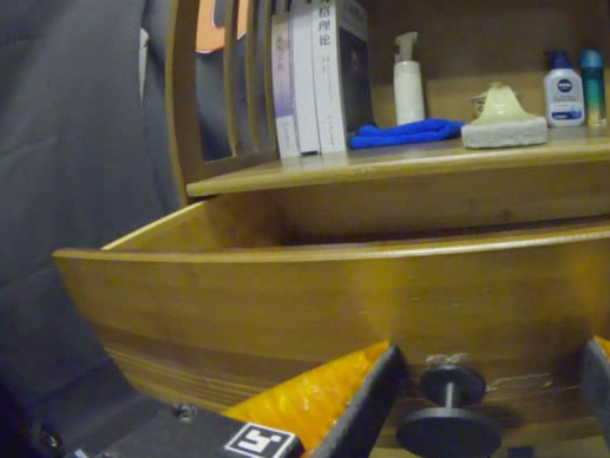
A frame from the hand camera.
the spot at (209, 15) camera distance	97.3 cm
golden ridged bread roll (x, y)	can't see any golden ridged bread roll
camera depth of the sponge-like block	25.7 cm
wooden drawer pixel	(481, 288)
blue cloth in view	yes
